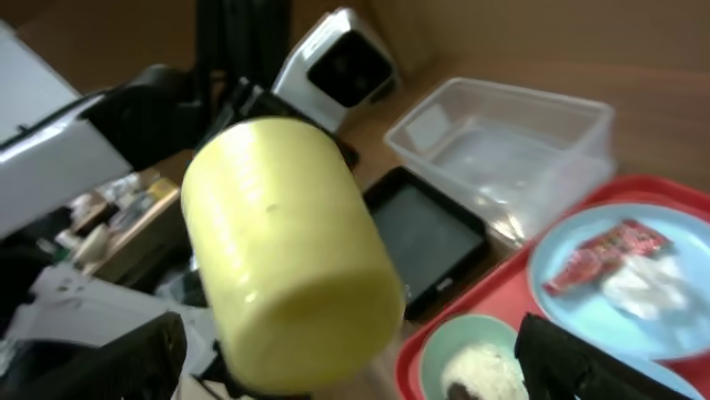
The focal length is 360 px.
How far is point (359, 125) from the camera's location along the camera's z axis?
3.252ft

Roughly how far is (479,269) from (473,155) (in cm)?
24.1

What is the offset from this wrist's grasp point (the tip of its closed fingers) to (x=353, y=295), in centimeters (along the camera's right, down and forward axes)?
(0.1, -0.5, 1.6)

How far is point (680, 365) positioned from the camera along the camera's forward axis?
0.323m

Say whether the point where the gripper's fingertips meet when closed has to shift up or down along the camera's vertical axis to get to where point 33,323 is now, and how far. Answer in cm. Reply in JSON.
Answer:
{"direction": "down", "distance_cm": 8.1}

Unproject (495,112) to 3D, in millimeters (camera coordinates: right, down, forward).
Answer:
(256, -153, 639)

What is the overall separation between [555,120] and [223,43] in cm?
46.4

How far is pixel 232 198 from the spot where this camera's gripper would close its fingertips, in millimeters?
62

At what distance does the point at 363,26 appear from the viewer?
20.8 centimetres

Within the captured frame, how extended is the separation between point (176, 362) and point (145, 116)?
22.3 cm

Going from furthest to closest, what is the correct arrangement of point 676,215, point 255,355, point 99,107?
point 676,215, point 99,107, point 255,355

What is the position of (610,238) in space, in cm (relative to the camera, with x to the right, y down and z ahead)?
(30.1, 4.6, 41.5)

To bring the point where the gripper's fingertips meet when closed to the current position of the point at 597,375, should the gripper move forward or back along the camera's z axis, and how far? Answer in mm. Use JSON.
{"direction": "back", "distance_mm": 29}

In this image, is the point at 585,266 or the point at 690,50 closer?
the point at 585,266

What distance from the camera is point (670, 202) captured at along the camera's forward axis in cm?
41.6

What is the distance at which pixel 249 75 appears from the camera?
0.262 m

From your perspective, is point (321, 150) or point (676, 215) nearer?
point (321, 150)

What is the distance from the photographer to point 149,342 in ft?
0.256

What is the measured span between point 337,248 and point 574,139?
52.0 centimetres

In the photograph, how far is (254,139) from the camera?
13.9cm

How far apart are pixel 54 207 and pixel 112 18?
662 millimetres

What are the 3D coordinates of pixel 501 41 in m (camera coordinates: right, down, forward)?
(0.336, -0.351, 0.799)

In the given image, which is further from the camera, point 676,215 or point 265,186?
point 676,215

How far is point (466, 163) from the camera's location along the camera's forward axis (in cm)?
64.8

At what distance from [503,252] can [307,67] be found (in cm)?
39.6

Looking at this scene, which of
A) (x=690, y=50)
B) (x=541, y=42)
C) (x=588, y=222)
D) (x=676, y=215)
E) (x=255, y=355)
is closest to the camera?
(x=255, y=355)

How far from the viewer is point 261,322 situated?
0.103 metres
